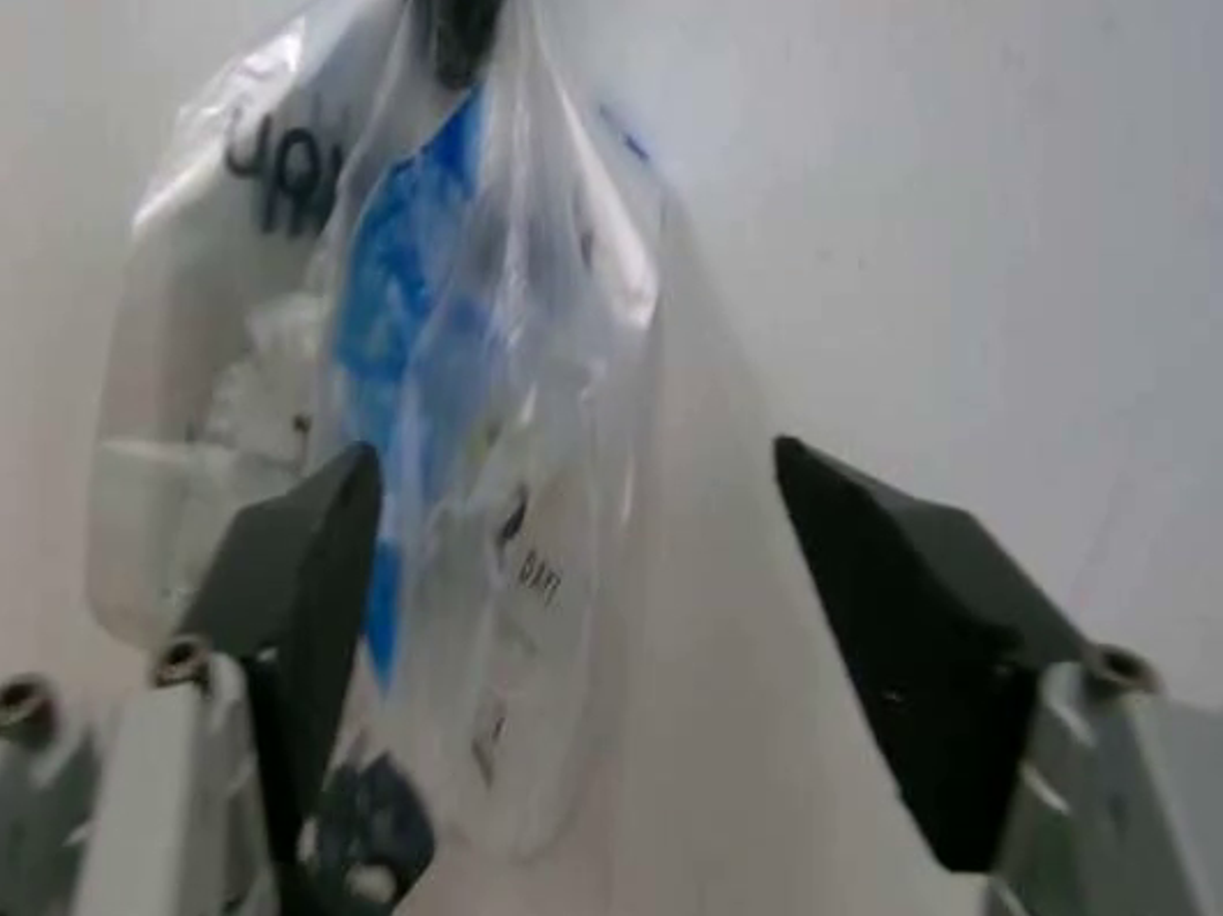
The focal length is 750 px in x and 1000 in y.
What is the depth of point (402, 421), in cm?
36.0
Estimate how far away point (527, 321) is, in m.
0.400
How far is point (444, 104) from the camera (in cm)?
43.3
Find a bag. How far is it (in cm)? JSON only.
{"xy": [458, 326], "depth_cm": 37.4}
